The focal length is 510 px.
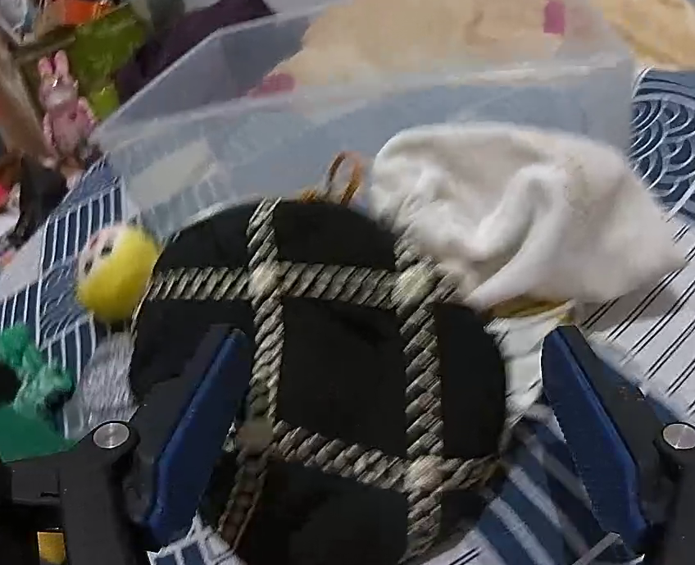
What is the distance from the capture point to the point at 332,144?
7.91 inches

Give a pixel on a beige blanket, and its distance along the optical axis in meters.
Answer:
(514, 11), 0.272 meters

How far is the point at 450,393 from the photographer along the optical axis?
11.8 cm

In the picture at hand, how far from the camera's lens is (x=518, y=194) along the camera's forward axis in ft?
0.503

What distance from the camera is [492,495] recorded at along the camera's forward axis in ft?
0.433

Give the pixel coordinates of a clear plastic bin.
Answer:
(374, 101)

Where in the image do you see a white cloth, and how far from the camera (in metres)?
[522, 224], 0.151 metres

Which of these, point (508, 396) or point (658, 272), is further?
point (658, 272)

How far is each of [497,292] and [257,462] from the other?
0.085m

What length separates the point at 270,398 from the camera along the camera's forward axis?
4.95 inches

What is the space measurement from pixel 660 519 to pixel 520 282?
0.100m

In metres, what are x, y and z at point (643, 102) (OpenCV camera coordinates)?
(0.164, -0.096, 0.233)

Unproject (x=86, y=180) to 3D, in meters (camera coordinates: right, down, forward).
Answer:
(-0.226, -0.079, 0.389)

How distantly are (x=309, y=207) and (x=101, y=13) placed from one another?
64.25 inches

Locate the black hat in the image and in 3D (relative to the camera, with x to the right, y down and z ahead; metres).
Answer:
(325, 380), at (-0.006, 0.025, 0.126)

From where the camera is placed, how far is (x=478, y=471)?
0.385ft

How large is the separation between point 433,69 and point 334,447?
0.891 ft

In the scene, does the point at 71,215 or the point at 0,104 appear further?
the point at 0,104

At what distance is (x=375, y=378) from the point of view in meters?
0.123

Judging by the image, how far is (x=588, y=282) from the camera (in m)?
0.150

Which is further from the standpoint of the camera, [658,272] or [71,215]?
[71,215]
